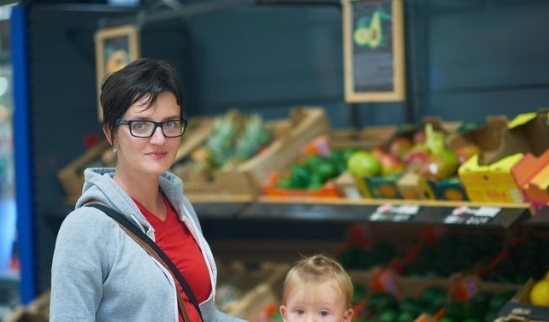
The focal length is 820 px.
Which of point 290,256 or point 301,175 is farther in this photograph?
point 290,256

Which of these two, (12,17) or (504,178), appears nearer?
(504,178)

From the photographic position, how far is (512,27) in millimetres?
4539

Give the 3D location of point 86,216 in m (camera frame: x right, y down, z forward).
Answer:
(-0.50, 0.15, 2.18)

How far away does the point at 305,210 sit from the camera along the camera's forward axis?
165 inches

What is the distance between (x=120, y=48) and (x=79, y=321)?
361cm

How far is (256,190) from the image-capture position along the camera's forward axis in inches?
183

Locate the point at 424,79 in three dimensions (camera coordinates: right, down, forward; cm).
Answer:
(92, -50, 497)

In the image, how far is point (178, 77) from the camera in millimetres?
2380

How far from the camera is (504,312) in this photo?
334 cm

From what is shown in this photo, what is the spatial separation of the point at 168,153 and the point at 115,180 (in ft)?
0.62

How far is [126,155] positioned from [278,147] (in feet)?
8.40

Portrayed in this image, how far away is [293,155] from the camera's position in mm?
4941

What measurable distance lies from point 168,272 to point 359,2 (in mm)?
2294

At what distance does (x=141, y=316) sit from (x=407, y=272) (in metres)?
2.52

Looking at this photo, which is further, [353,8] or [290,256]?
[290,256]

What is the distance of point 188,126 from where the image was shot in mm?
5867

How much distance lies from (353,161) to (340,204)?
274mm

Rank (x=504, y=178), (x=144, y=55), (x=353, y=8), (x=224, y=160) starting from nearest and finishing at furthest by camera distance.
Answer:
1. (x=504, y=178)
2. (x=353, y=8)
3. (x=224, y=160)
4. (x=144, y=55)

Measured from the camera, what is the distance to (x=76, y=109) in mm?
5872

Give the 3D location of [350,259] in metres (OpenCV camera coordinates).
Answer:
(0.44, 0.57, 4.74)

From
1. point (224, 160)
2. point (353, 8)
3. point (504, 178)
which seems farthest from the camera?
point (224, 160)

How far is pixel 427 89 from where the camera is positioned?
4969 mm
